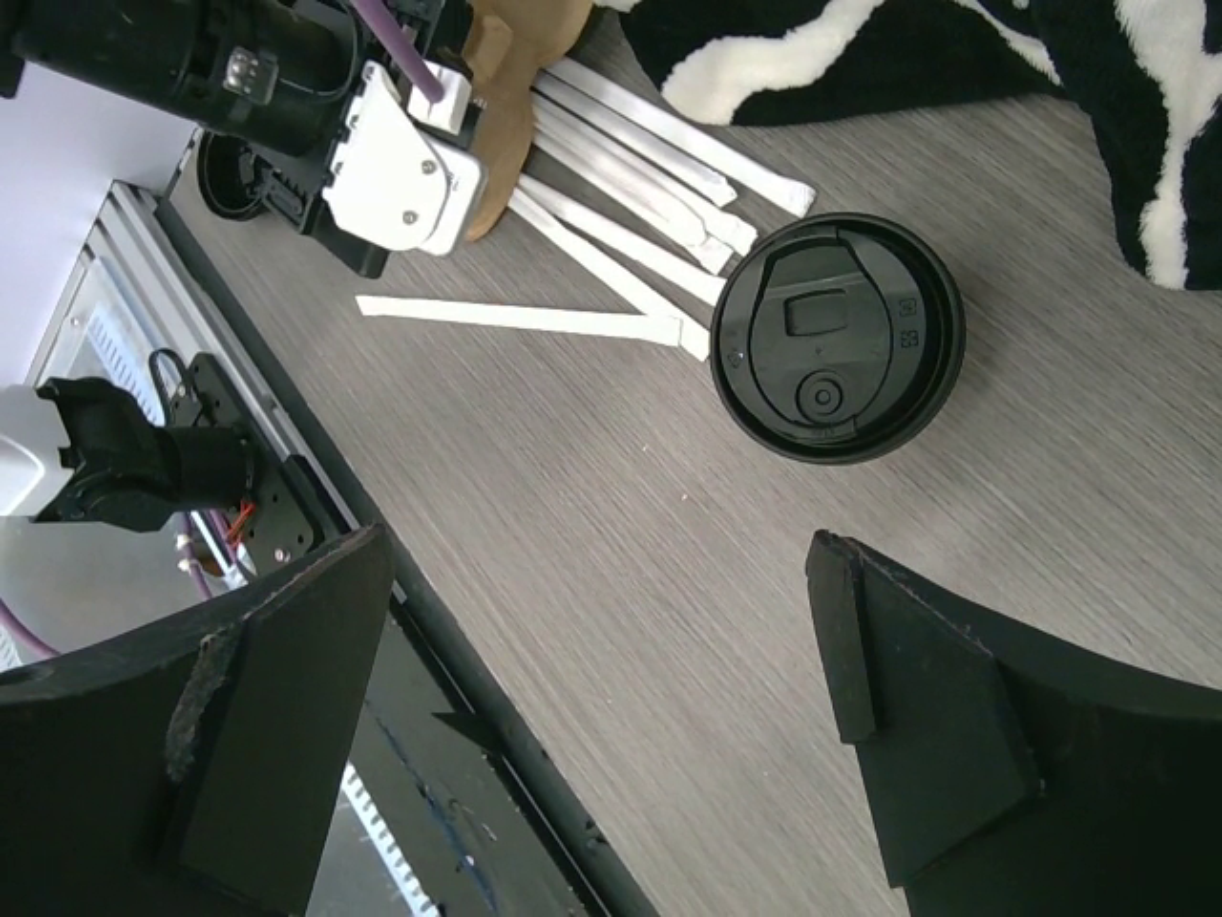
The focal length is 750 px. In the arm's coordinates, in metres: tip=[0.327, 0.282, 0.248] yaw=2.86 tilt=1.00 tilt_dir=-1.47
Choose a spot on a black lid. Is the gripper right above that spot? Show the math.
Black lid: at (837, 319)
Spot straight below the gripper: (850, 507)
Error right in the image ≈ 0.018 m
Error up in the image ≈ 0.068 m
Image right, in the arm's axes = (cos(yaw), sin(yaw)) = (cos(2.86), sin(2.86)) = (-0.961, 0.278)
Image up, in the arm's axes = (-sin(yaw), cos(yaw)) = (-0.278, -0.961)
Move = error right × image right + error up × image up = 0.018 × (-0.961, 0.278) + 0.068 × (-0.278, -0.961) = (-0.036, -0.060) m
Goal = tip + move = (0.327, 0.282) + (-0.036, -0.060) = (0.291, 0.222) m
Length of the move = √((-0.036)² + (-0.060)²) = 0.070 m
Lined up (within 0.02 m)? 0.070 ≥ 0.02, so no
